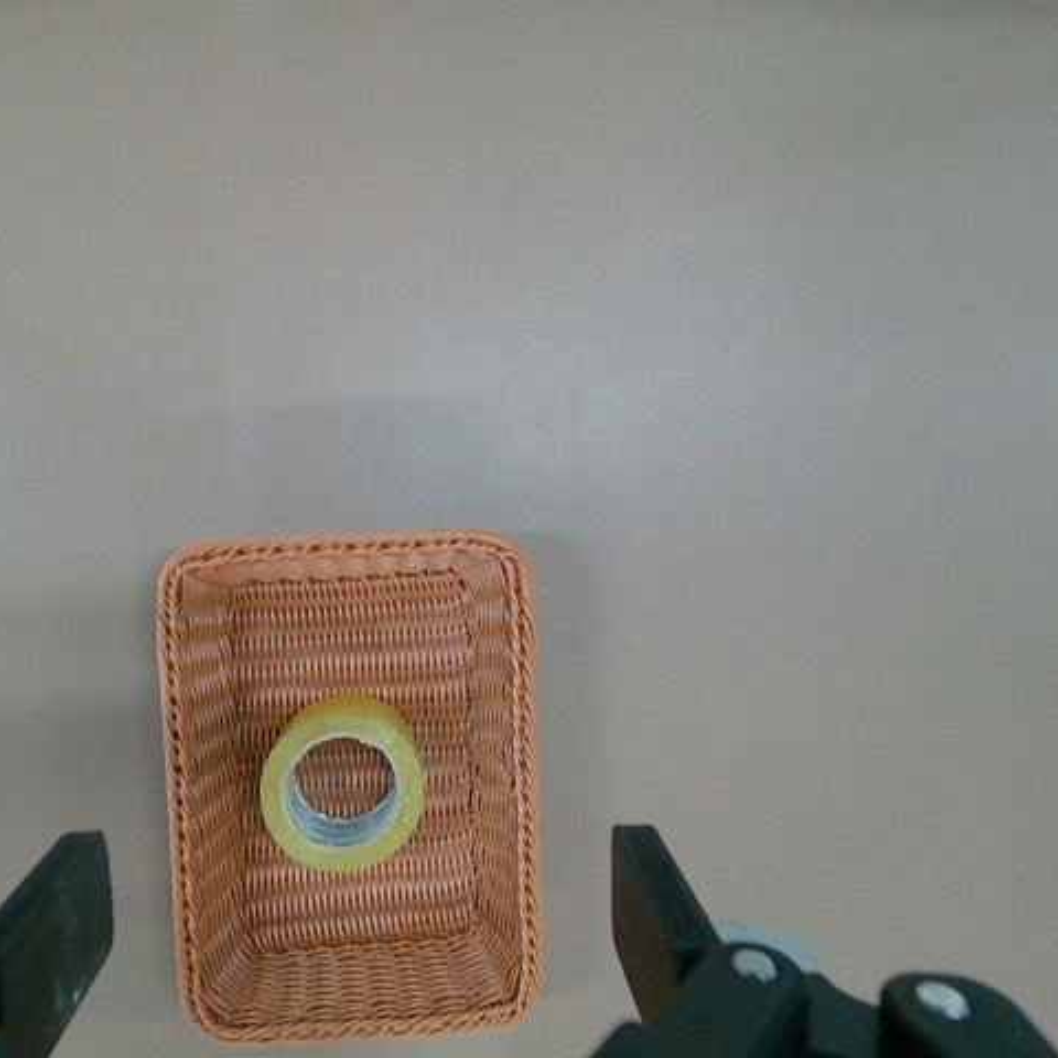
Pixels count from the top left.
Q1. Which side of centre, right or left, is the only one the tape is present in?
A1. left

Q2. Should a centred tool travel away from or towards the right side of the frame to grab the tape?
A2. away from

